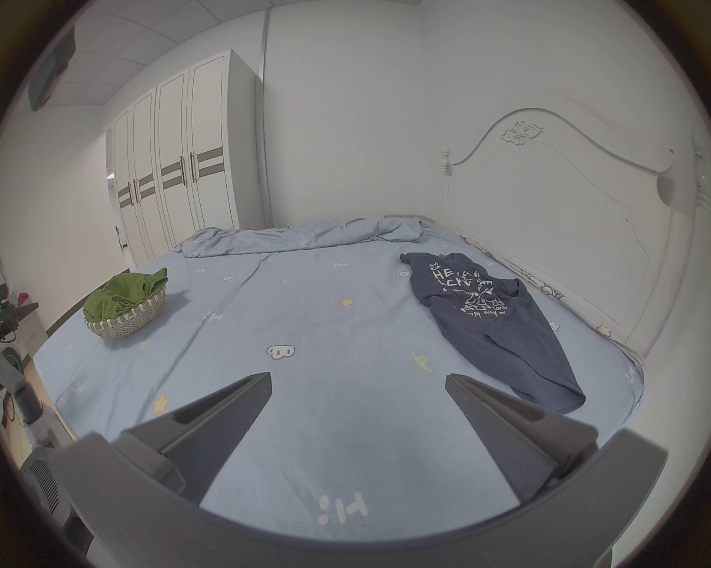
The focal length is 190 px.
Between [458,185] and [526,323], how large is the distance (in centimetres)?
101.4

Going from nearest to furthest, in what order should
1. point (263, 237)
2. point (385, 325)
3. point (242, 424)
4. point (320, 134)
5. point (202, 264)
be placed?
point (242, 424) < point (385, 325) < point (202, 264) < point (263, 237) < point (320, 134)

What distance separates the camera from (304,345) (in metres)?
0.33

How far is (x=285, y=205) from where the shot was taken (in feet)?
5.77

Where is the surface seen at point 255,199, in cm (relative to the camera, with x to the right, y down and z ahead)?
(-91.8, -77.7, 155.5)

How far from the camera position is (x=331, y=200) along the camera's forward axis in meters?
1.76

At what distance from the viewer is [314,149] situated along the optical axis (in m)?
1.53

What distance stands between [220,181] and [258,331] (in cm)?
143.0

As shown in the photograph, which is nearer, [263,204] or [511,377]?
[511,377]

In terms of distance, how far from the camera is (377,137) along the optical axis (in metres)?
1.50

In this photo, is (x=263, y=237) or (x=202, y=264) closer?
(x=202, y=264)

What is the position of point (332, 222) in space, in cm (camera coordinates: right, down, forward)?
(-13.6, -37.2, 110.9)

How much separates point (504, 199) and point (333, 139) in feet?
5.00

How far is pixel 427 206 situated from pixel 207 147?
1.97 m

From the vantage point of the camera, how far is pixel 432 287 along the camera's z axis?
0.49 metres

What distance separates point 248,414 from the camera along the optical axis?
65 millimetres

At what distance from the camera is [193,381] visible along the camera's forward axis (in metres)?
0.24

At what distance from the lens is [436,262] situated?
0.59 metres

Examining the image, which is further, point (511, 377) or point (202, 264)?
point (202, 264)

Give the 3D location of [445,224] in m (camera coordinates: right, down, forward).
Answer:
(0.622, -0.413, 1.220)

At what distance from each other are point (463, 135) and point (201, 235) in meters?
1.75

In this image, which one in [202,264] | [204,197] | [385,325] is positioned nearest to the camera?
[385,325]

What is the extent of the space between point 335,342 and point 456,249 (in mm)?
780
